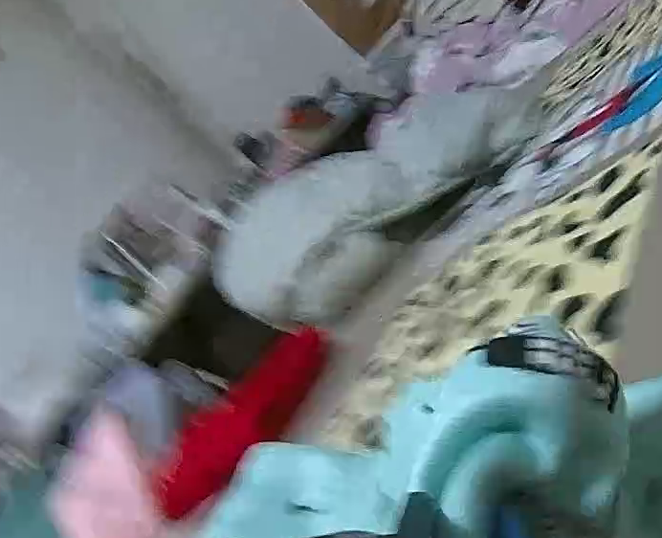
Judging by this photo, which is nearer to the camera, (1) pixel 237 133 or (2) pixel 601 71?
(2) pixel 601 71

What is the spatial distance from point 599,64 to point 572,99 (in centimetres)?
9.4

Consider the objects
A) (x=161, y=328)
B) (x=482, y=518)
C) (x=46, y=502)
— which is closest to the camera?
(x=482, y=518)

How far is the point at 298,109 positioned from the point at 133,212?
0.587 metres

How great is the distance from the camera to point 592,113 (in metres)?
0.636

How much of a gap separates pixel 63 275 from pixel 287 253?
132.4cm

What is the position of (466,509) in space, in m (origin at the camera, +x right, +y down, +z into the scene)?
(0.021, 0.039, 0.110)

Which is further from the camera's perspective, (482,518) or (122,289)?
(122,289)

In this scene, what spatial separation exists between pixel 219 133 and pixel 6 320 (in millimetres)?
988

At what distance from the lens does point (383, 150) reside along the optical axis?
89.7 cm

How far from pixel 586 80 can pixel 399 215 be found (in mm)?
280

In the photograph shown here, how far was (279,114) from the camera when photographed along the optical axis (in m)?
2.256

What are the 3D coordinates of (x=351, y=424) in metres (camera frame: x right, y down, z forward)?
(0.014, 0.112, 0.509)

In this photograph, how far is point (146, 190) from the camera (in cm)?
227.7

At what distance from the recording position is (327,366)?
72.8 cm

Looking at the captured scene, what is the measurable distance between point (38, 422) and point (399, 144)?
1.086 metres

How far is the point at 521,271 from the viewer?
1.483ft

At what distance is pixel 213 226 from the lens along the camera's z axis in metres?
2.066

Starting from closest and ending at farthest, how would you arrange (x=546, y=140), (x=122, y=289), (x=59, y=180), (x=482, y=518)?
(x=482, y=518) < (x=546, y=140) < (x=122, y=289) < (x=59, y=180)

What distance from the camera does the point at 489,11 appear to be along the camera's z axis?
129.3 centimetres

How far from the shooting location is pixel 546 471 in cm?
11.6

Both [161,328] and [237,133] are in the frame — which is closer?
[161,328]

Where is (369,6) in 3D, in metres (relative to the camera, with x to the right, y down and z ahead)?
(0.086, -0.735, 1.900)
